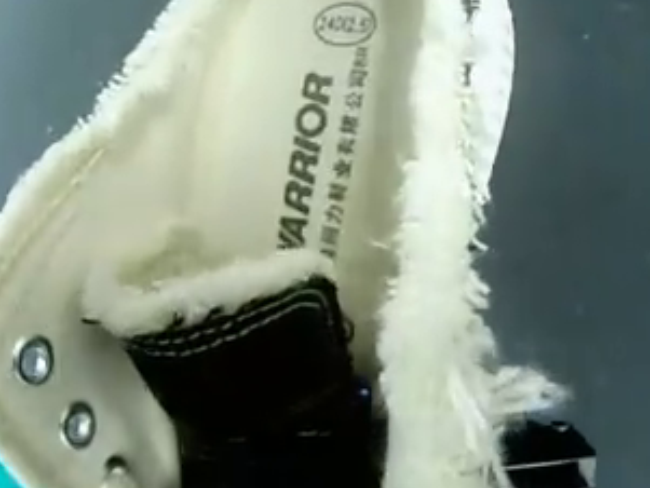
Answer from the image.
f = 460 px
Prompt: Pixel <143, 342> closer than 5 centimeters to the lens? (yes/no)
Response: no

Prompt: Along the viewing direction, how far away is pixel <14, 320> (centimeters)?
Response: 7.0 centimeters

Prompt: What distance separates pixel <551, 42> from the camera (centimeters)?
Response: 10.7 centimeters

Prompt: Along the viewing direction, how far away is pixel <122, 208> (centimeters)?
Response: 9.1 centimeters

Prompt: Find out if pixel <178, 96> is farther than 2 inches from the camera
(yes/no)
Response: yes

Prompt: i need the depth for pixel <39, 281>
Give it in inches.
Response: 3.0 inches

